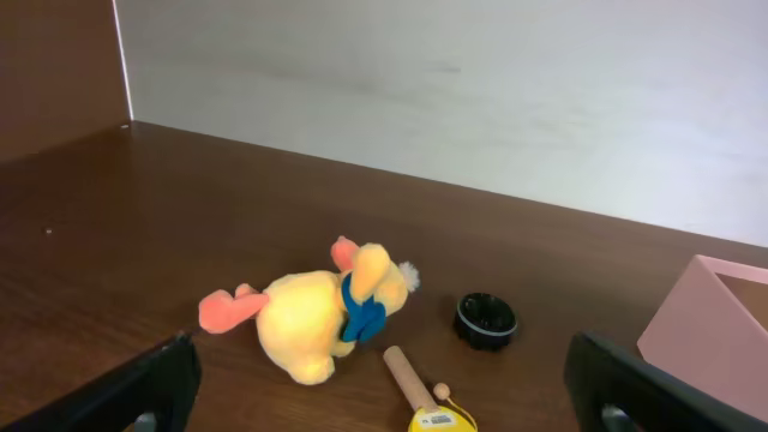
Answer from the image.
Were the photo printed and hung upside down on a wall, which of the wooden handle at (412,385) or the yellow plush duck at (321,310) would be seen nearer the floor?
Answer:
The yellow plush duck
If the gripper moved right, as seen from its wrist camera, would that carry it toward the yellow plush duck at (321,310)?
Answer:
No
